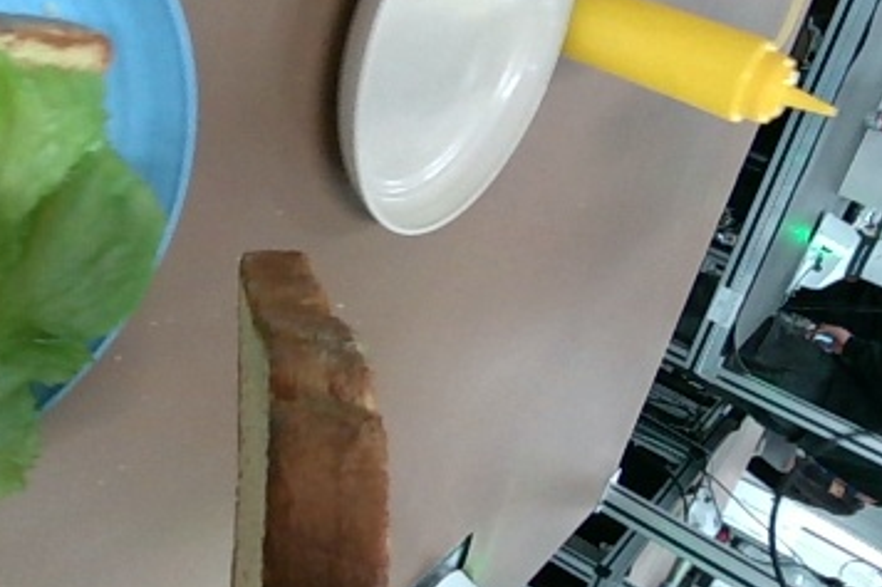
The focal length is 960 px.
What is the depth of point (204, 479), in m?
0.518
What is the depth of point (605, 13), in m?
0.595
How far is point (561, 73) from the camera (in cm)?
68.7
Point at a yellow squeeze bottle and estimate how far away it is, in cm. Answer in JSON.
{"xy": [689, 58], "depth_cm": 57.0}
